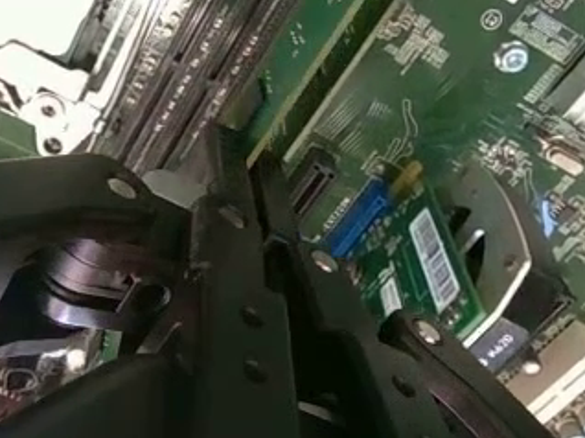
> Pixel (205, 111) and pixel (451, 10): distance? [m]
around 0.066 meters
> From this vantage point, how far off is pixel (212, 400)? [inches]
around 3.1 inches
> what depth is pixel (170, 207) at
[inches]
around 5.2 inches
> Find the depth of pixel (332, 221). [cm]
around 21.7 centimeters
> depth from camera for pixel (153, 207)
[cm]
around 12.7 centimeters
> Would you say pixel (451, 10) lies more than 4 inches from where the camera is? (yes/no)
yes
